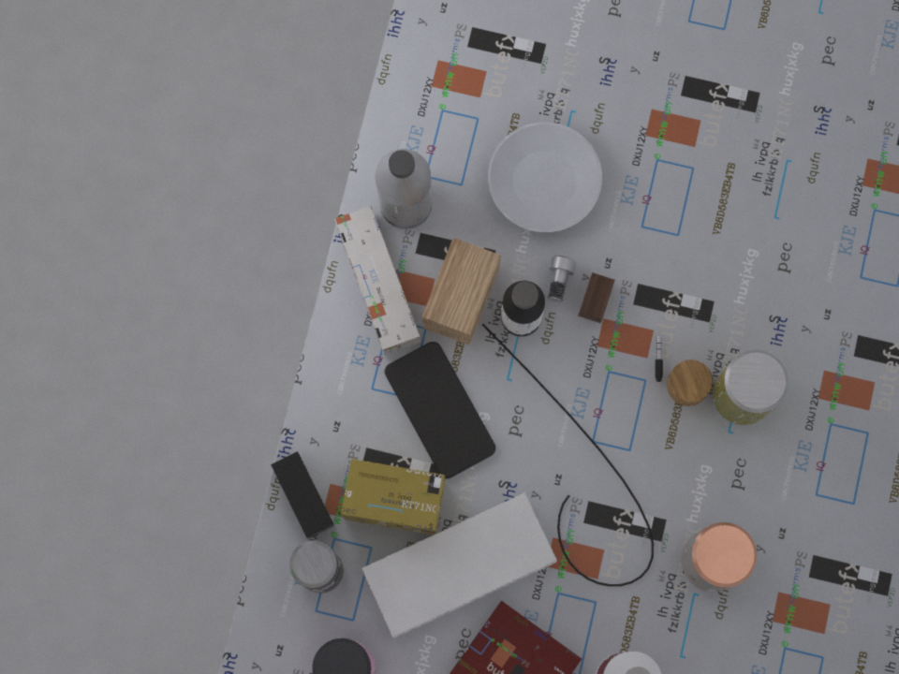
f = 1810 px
The distance between the lens and the can at pixel x=719, y=557 is 205 cm.
Looking at point x=305, y=318 and the bolt at pixel x=560, y=276, the one further back is point x=305, y=318.
The direct distance between the cylinder at pixel x=689, y=383 and the can at pixel x=719, y=557 works out to 23 cm.
